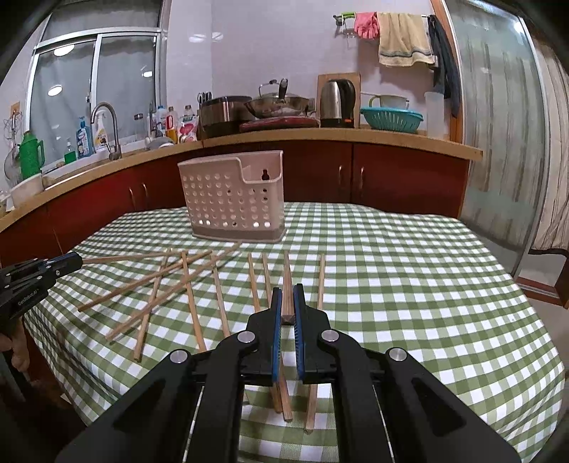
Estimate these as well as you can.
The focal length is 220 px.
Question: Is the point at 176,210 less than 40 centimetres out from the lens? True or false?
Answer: false

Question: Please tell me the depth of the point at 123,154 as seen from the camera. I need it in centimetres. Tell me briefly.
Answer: The point at 123,154 is at a depth of 100.7 centimetres.

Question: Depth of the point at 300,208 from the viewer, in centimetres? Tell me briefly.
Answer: The distance between the lens and the point at 300,208 is 51.2 centimetres.

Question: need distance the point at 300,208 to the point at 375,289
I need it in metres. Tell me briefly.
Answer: A string stretched from the point at 300,208 to the point at 375,289 would measure 0.305 metres.

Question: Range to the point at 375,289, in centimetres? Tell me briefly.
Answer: From the lens, the point at 375,289 is about 24.9 centimetres away.

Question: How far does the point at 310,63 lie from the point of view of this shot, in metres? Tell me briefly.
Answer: The point at 310,63 lies at roughly 0.986 metres from the camera.

